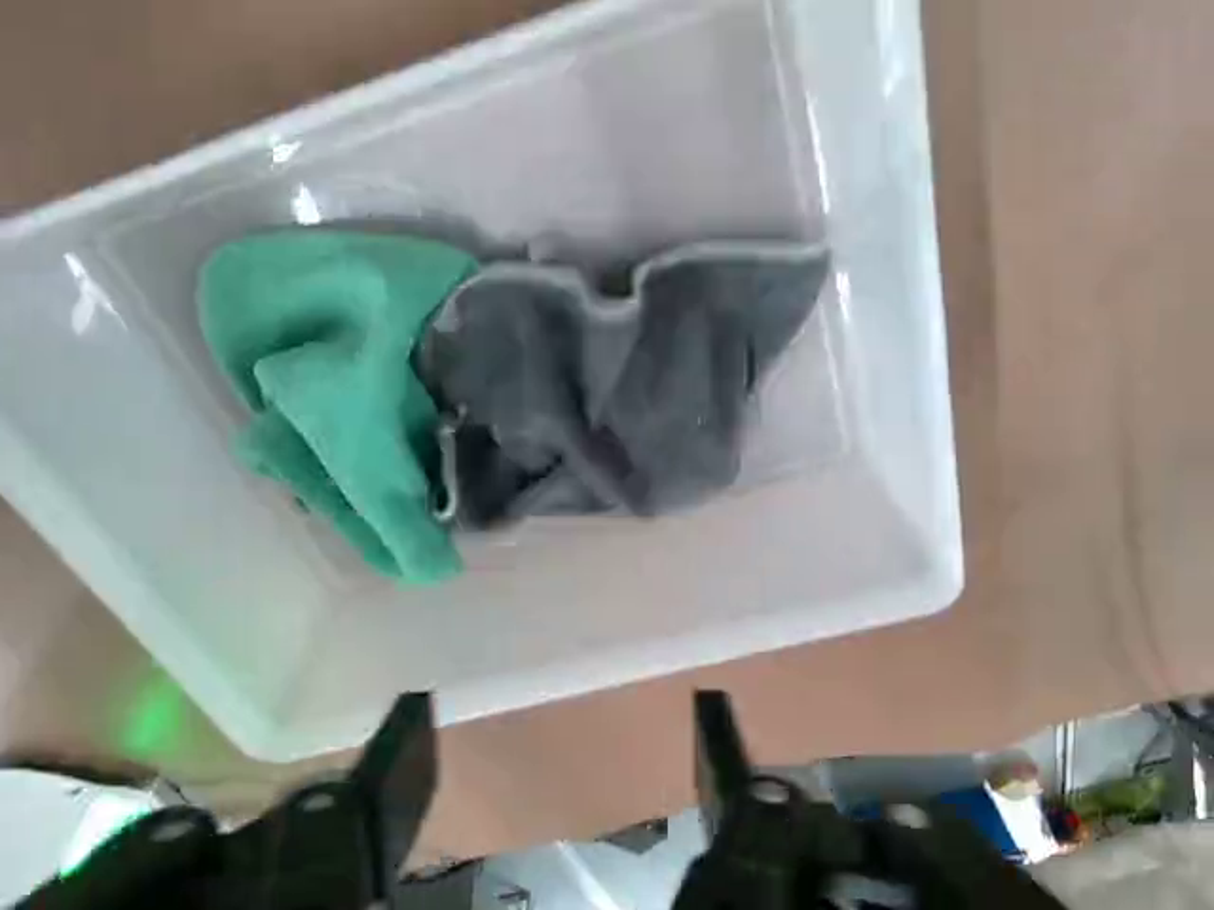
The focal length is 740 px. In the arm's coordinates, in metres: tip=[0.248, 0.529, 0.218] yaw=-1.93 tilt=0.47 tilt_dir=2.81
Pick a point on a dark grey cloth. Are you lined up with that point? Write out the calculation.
Dark grey cloth: at (596, 402)
Spot straight below the gripper: (582, 357)
Error right in the image ≈ 0.005 m
Error up in the image ≈ -0.019 m
Image right, in the arm's axes = (cos(yaw), sin(yaw)) = (cos(-1.93), sin(-1.93)) = (-0.352, -0.936)
Image up, in the arm's axes = (-sin(yaw), cos(yaw)) = (0.936, -0.352)
Move = error right * image right + error up * image up = 0.005 * (-0.352, -0.936) + (-0.019) * (0.936, -0.352) = (-0.020, 0.002) m
New position = tip + move = (0.248, 0.529) + (-0.020, 0.002) = (0.228, 0.531) m
Length of the move = sqrt((-0.020)^2 + 0.002^2) = 0.02010 m
Lined up (within 0.02 m)? 0.02010 >= 0.02, so no
